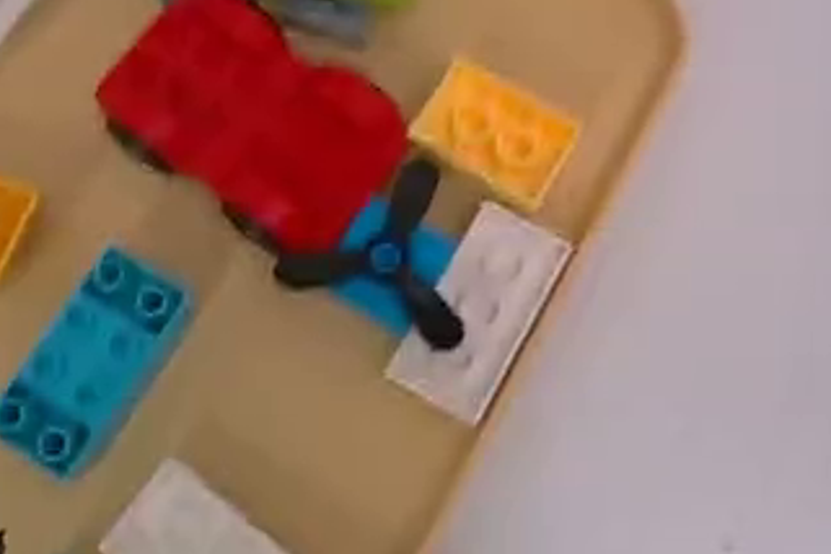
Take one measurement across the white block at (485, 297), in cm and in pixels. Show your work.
Physical size ≈ 6.5 cm
Opposite edges: (429, 402), (528, 220)
Apparent size = √((528 - 429)² + (402 - 220)²) = 207 px
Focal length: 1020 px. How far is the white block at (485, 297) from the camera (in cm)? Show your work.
Depth = focal length × physical size / apparent size = 1020 × 6.5 / 207 = 32.0 cm
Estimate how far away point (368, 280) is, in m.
0.309
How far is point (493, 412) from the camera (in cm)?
31.3
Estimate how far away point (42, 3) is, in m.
0.361
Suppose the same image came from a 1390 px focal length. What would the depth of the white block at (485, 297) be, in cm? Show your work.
Depth = focal length × physical size / apparent size = 1390 × 6.5 / 207 = 43.6 cm
